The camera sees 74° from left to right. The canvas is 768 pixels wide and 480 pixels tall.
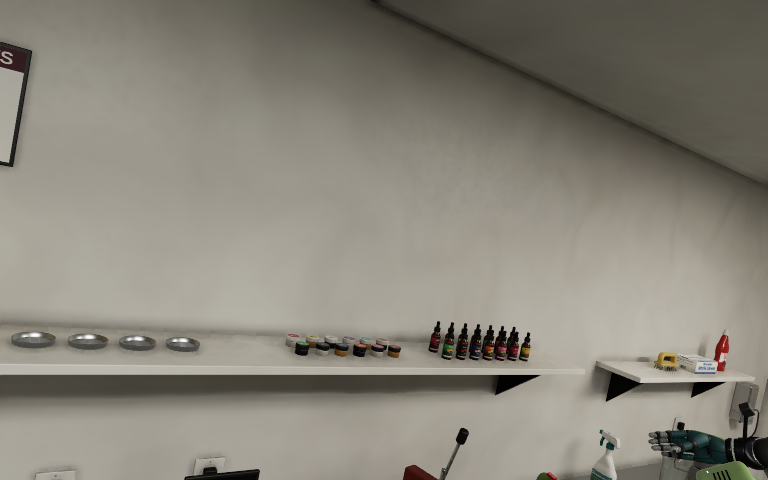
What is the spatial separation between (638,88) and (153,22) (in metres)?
1.562

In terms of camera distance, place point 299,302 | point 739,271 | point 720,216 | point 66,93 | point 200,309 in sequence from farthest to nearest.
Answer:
point 739,271
point 720,216
point 299,302
point 200,309
point 66,93

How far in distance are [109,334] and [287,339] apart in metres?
0.437

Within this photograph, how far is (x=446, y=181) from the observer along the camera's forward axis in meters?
1.741

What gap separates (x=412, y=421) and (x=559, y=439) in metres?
0.861

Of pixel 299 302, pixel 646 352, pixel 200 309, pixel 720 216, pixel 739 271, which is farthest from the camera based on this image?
pixel 739 271

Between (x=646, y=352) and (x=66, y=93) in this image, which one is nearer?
(x=66, y=93)

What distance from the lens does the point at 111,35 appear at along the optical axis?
117.5 centimetres

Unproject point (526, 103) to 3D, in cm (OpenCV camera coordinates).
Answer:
(52.9, -50.7, 188.6)

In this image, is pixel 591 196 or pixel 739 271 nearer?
pixel 591 196

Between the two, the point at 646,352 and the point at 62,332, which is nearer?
the point at 62,332

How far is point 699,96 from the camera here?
1754 millimetres

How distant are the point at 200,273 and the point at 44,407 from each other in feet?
1.532

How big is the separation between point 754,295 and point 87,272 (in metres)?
3.515

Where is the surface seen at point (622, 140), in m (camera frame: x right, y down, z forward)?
(1.039, -0.434, 2.213)

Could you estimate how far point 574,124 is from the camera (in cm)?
203.8

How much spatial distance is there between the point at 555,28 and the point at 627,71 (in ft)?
1.235

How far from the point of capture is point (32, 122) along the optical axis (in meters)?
1.120

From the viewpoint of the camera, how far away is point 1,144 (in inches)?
43.00

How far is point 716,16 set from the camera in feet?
3.969

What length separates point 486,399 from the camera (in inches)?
78.41

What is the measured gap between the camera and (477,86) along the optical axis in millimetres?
1755

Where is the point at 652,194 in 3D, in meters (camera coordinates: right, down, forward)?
(1.262, -0.214, 2.386)
